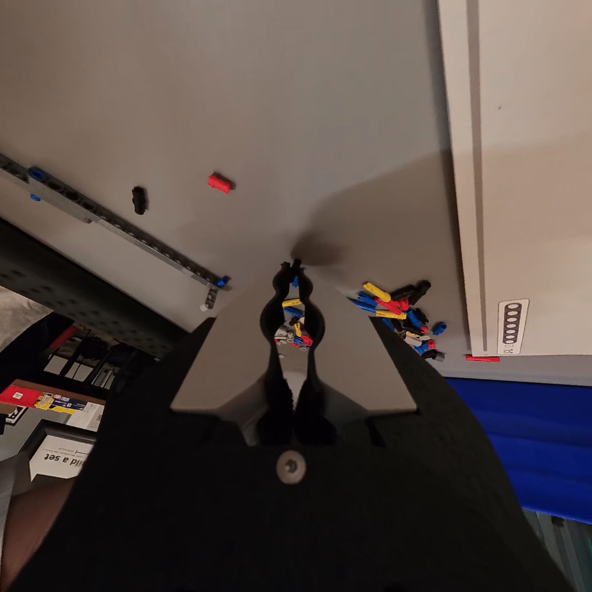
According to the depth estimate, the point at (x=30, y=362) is 53.8cm from the camera.
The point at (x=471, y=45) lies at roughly 6.4cm from the camera.
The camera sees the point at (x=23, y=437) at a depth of 281.0cm.
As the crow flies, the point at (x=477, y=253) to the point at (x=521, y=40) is 7.9cm.
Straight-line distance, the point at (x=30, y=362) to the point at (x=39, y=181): 63.5cm.
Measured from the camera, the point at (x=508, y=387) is 24.6cm away.
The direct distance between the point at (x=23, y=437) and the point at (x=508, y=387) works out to 443.8cm.
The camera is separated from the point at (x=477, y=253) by 12.0cm.
